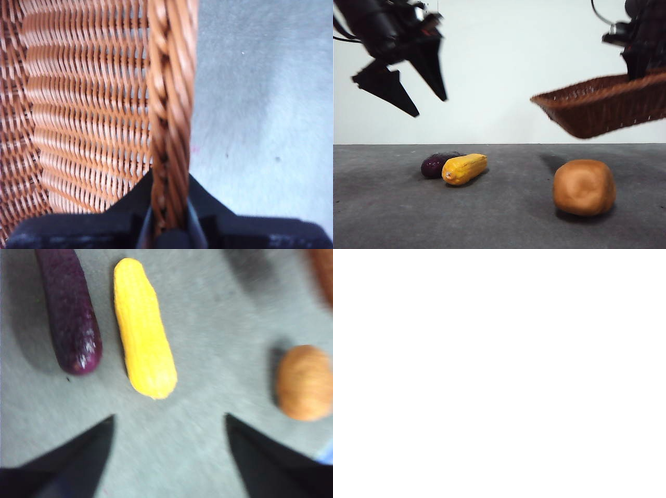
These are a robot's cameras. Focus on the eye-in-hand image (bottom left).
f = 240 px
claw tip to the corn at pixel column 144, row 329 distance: 11.6 cm
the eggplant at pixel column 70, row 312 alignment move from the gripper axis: Left by 8.5 cm, up by 5.0 cm
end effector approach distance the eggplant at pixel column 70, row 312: 9.3 cm
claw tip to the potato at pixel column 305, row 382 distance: 20.8 cm
